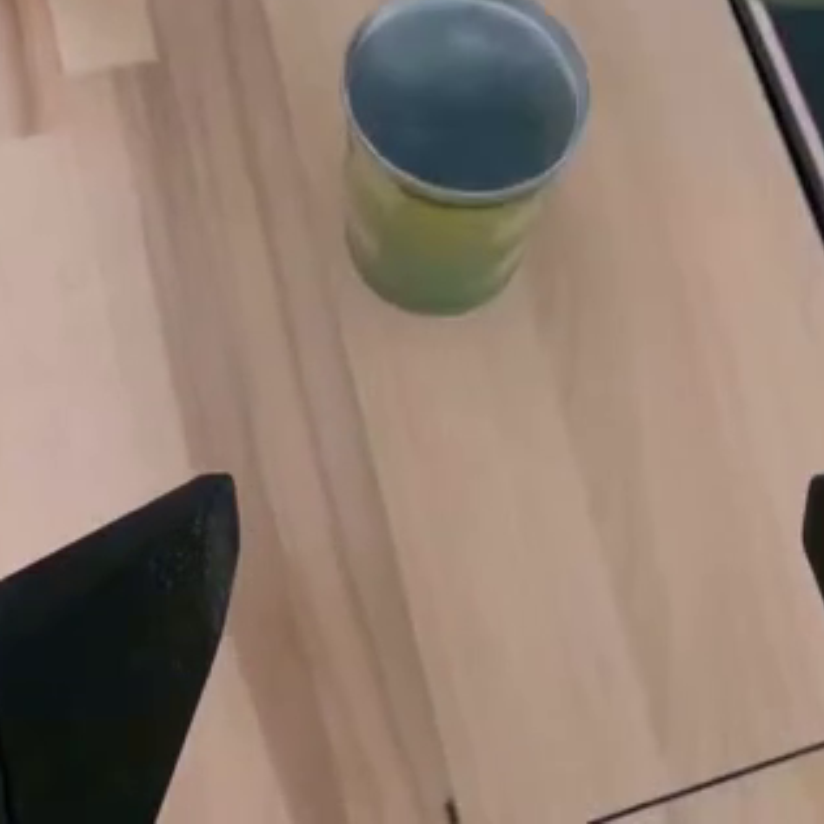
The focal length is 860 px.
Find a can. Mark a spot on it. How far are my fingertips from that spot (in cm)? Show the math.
Where the fingertips would meet: at (539, 508), depth ≈ 10.9 cm
Can: at (465, 84), depth ≈ 23.5 cm
Ahead = object depth - fingertip depth = 23.5 - 10.9 = 12.6 cm
Right of the fingertips ≈ -0.8 cm
Down from the fingertips ≈ -9.5 cm
Straight-line distance = sqrt(ahead^2 + right^2 + down^2) = sqrt(12.6^2 + (-0.8)^2 + (-9.5)^2) = 15.8 cm
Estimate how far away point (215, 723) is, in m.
0.31
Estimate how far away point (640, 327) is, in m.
0.33
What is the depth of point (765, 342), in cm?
33.0
